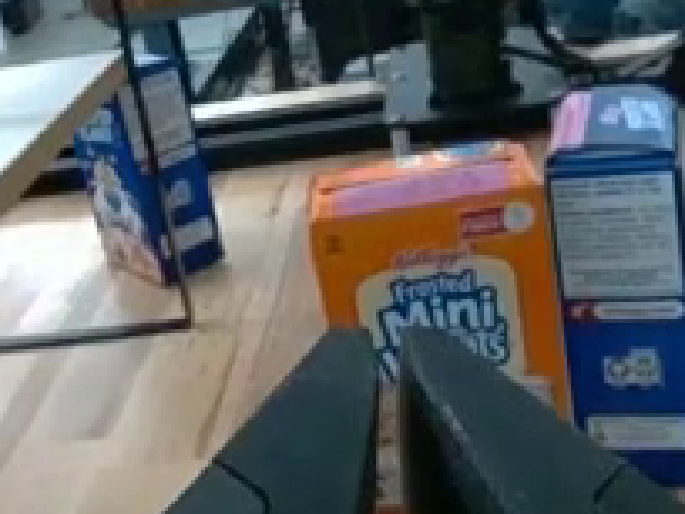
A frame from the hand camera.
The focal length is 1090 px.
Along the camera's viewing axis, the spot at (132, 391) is 512 mm out.
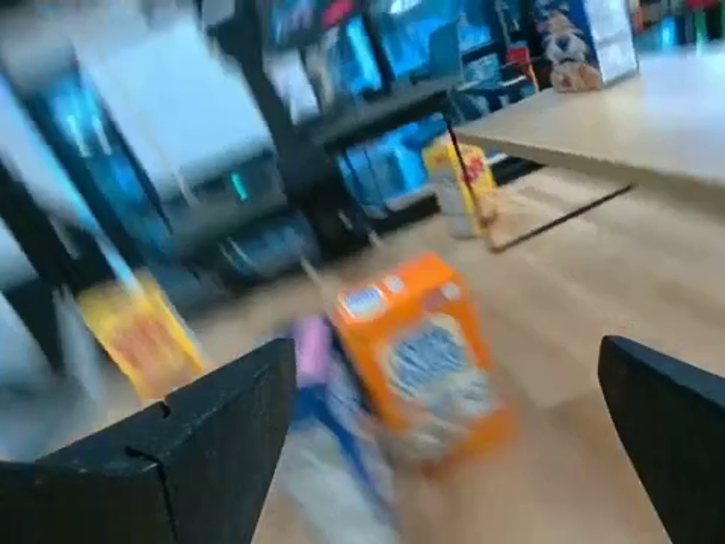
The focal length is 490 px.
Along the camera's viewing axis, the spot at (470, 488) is 288 mm out.
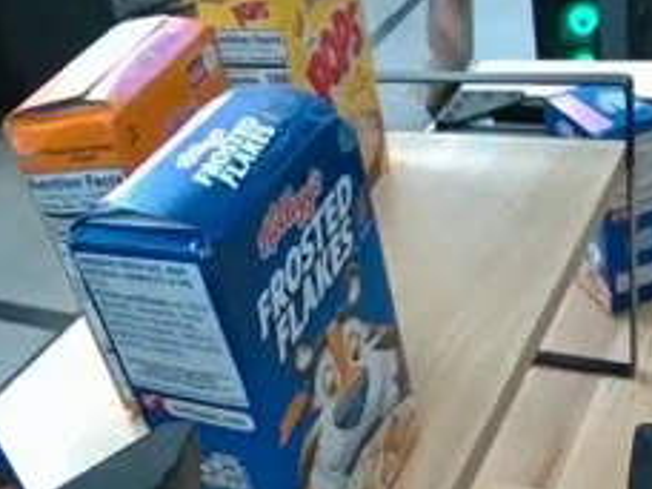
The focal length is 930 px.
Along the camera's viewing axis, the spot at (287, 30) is 373 mm out.
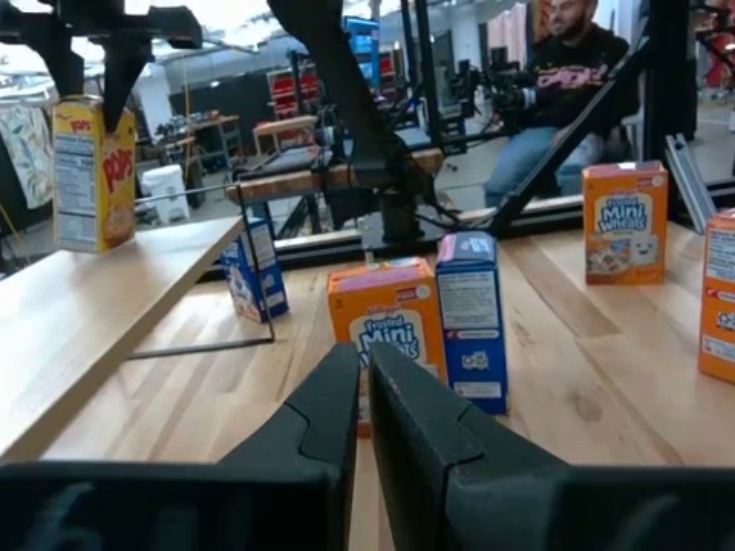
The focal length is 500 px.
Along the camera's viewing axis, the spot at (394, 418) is 82 mm out.
